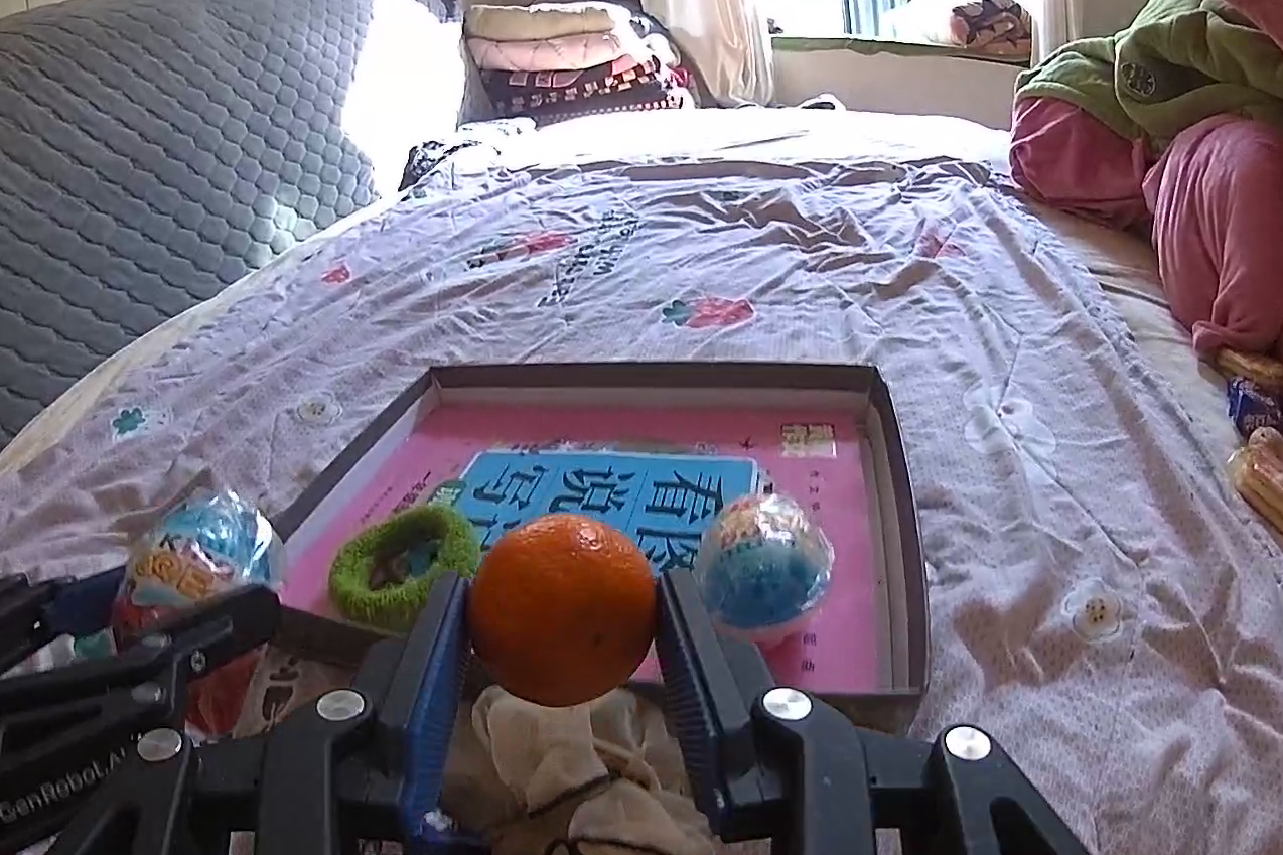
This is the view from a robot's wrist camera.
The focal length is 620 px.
### In a re-render with exponential distance fog, which would show weaker contrast, the orange at <563, 593> or the candy ball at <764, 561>?
Options: the candy ball | the orange
the candy ball

### Suppose a bug flipped the camera feed horizontally. Would the orange at <563, 593> then show up to the left or right of the candy ball?
Options: right | left
right

### Which arrow key, left or right, moves a cursor on this image from the candy ball toward the orange at <563, 593>?
Options: left | right
left

### If the two objects were slid sideways until they lined up along the camera's line of sight, which would block the other from view, the orange at <563, 593> or the candy ball?
Options: the candy ball | the orange
the orange

